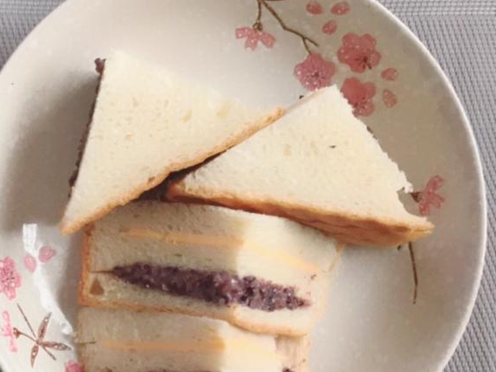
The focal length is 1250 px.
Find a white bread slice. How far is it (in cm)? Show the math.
Location: (313, 175)
Endpoints: (173, 182), (431, 225)
Apparent span = sqrt((431 - 173)^2 + (225 - 182)^2) = 262 px
Physical span: about 10.5 cm
Distance = focal length * physical span / apparent span = 1250 * 10.5 / 262 = 50.1 cm
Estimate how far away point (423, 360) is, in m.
0.503
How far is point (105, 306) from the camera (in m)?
0.506
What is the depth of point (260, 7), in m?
0.511
